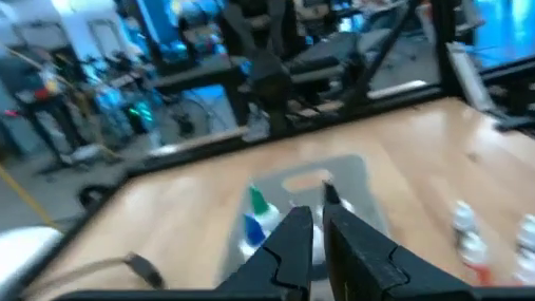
What's the move from fingertips to the white bottle near 531,276, per gripper axis? Answer: Right 6.5 inches, down 4.3 inches and forward 3.9 inches
